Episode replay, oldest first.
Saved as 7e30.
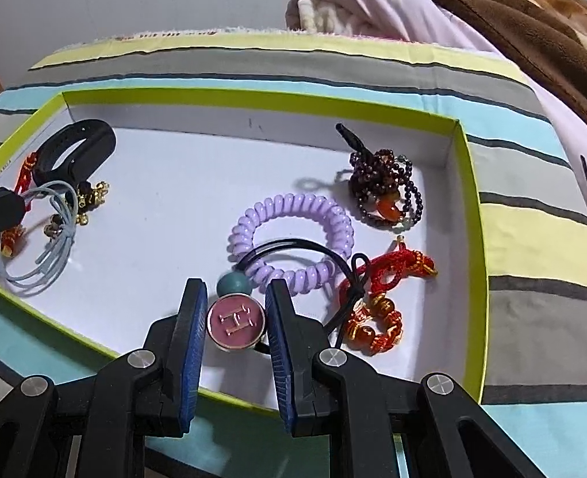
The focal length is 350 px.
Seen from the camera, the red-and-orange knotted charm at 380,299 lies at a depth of 0.139m.
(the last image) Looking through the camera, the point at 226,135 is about 0.209m away.
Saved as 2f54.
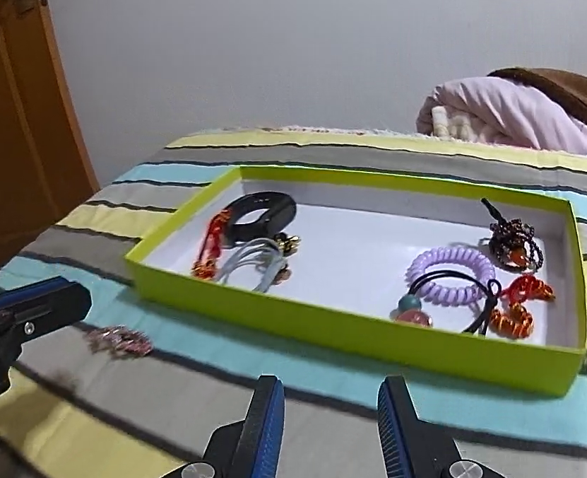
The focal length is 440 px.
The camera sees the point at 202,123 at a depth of 1.356m.
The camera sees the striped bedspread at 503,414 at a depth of 0.175m.
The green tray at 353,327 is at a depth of 0.208m.
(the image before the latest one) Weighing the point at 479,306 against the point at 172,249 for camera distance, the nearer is the point at 479,306.
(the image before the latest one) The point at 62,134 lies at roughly 0.201m from the camera.
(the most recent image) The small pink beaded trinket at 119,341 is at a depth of 0.254m.
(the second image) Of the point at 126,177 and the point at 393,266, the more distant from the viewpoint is the point at 126,177.
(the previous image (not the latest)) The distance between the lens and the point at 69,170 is 0.176m.
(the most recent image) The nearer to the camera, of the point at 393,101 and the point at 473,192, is the point at 473,192.
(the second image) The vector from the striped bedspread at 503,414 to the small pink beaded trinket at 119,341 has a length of 0.224m.
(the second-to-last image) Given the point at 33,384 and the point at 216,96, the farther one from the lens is the point at 216,96.
